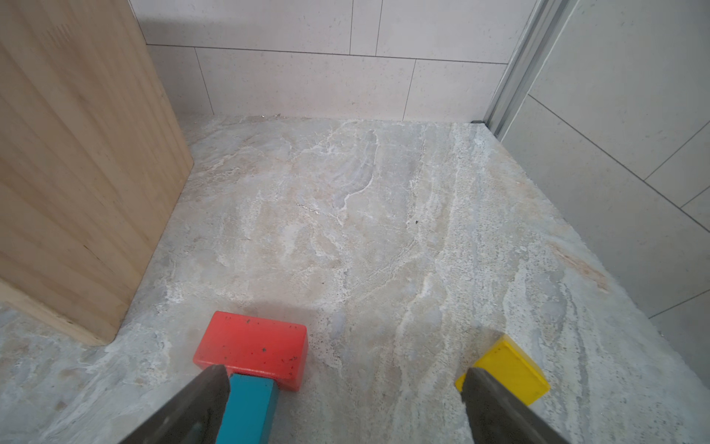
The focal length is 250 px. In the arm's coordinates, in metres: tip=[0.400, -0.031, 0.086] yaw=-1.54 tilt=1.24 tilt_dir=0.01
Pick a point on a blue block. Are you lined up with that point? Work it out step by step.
Blue block: at (250, 403)
Spot straight below the gripper: (341, 419)
Gap right in the image ~ -0.049 m
Gap up in the image ~ 0.002 m
Image right, in the arm's axes = (cos(yaw), sin(yaw)) = (cos(-1.54), sin(-1.54)) = (0.031, -1.000)
Image up, in the arm's axes = (-sin(yaw), cos(yaw)) = (1.000, 0.031)
Move = gap right * image right + gap up * image up = -0.049 * (0.031, -1.000) + 0.002 * (1.000, 0.031) = (0.000, 0.049) m
New position = tip + move = (0.400, -0.031) + (0.000, 0.049) = (0.400, 0.018) m
Distance to move = sqrt(0.000**2 + 0.049**2) = 0.049 m
Lined up (within 0.02 m)? 0.049 >= 0.02, so no
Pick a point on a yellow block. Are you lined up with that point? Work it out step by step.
Yellow block: at (507, 369)
Spot straight below the gripper: (341, 419)
Gap right in the image ~ 0.099 m
Gap up in the image ~ 0.020 m
Image right, in the arm's axes = (cos(yaw), sin(yaw)) = (cos(-1.54), sin(-1.54)) = (0.031, -1.000)
Image up, in the arm's axes = (-sin(yaw), cos(yaw)) = (1.000, 0.031)
Move = gap right * image right + gap up * image up = 0.099 * (0.031, -1.000) + 0.020 * (1.000, 0.031) = (0.023, -0.098) m
New position = tip + move = (0.400, -0.031) + (0.023, -0.098) = (0.423, -0.129) m
Distance to move = sqrt(0.023**2 + (-0.098)**2) = 0.101 m
Lined up (within 0.02 m)? 0.101 >= 0.02, so no
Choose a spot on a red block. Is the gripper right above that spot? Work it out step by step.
Red block: at (253, 350)
Spot straight below the gripper: (341, 419)
Gap right in the image ~ -0.051 m
Gap up in the image ~ 0.025 m
Image right, in the arm's axes = (cos(yaw), sin(yaw)) = (cos(-1.54), sin(-1.54)) = (0.031, -1.000)
Image up, in the arm's axes = (-sin(yaw), cos(yaw)) = (1.000, 0.031)
Move = gap right * image right + gap up * image up = -0.051 * (0.031, -1.000) + 0.025 * (1.000, 0.031) = (0.023, 0.052) m
New position = tip + move = (0.400, -0.031) + (0.023, 0.052) = (0.423, 0.021) m
Distance to move = sqrt(0.023**2 + 0.052**2) = 0.057 m
Lined up (within 0.02 m)? 0.057 >= 0.02, so no
